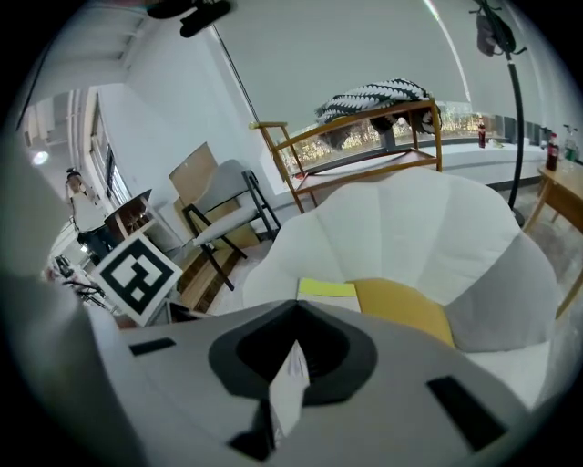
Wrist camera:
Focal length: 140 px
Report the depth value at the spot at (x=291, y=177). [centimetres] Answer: 115.5 cm.
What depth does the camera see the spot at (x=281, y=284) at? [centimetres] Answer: I'd estimate 40.4 cm.
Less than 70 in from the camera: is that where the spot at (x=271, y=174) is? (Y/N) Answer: Y
